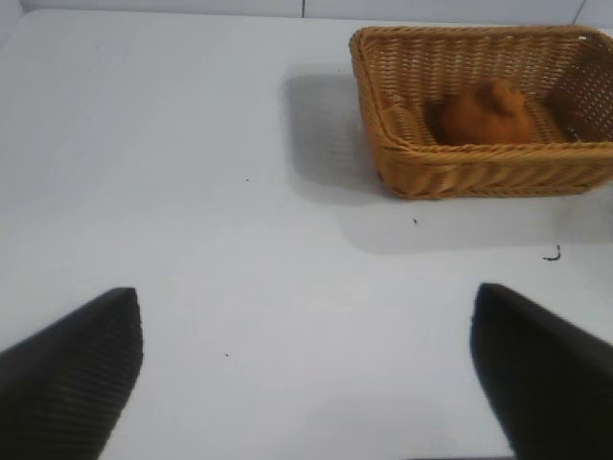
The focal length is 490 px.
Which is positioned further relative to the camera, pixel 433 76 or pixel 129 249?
pixel 433 76

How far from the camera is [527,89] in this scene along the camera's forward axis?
0.573 metres

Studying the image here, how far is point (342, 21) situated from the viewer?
684 mm

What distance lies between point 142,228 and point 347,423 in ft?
0.791

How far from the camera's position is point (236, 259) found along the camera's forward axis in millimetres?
430

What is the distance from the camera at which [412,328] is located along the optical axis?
0.399 meters

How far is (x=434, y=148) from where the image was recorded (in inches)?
16.07

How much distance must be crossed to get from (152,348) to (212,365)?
0.155 feet

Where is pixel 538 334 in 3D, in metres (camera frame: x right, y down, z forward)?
(0.043, 0.022, 0.095)

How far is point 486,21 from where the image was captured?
2.331ft

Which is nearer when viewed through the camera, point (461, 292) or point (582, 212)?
point (461, 292)

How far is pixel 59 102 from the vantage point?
54.5 centimetres

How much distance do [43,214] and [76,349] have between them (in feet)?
1.337

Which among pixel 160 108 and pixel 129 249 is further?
pixel 160 108

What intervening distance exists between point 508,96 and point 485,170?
92 millimetres

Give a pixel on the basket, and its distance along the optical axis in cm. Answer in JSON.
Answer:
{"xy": [460, 172], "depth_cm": 43.1}

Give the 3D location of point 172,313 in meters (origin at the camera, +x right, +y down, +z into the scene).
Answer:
(-0.111, 0.077, 0.394)

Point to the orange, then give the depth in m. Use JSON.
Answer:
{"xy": [488, 115], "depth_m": 0.475}

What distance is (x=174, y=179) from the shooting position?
481 mm
